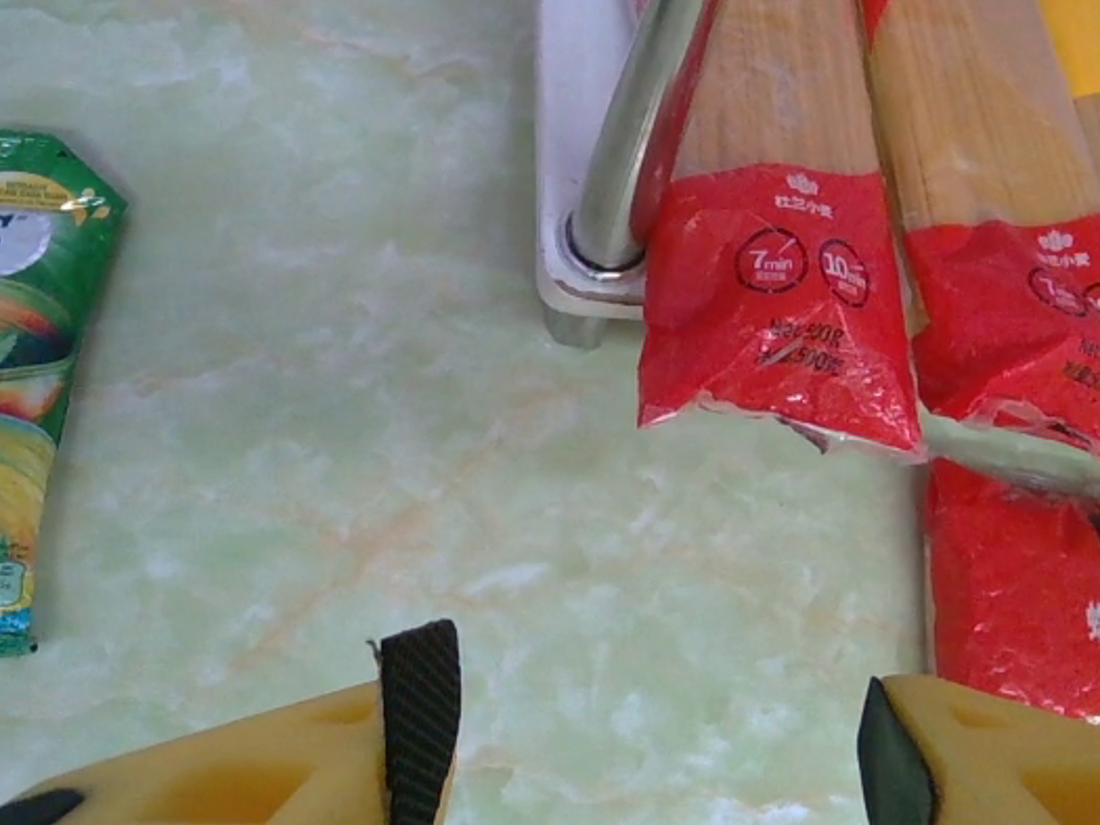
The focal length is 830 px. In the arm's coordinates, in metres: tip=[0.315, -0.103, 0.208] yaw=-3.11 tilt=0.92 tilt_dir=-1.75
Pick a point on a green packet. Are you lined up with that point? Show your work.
Green packet: pixel (51, 212)
Where the gripper would land if lowered vertically: (511, 706)
Gap right in the picture ≈ -0.165 m
Gap up in the picture ≈ 0.148 m
Picture right, in the arm's axes = (cos(yaw), sin(yaw)) = (cos(-3.11), sin(-3.11)) = (-1.000, -0.032)
Picture up, in the arm's axes = (-sin(yaw), cos(yaw)) = (0.032, -1.000)
Move = gap right · picture right + gap up · picture up = -0.165 · (-1.000, -0.032) + 0.148 · (0.032, -1.000) = (0.170, -0.143) m
Goal = tip + move = (0.315, -0.103) + (0.170, -0.143) = (0.485, -0.246) m
Distance to move = √(0.170² + (-0.143)²) = 0.222 m
Lined up (within 0.02 m)? 0.222 ≥ 0.02, so no
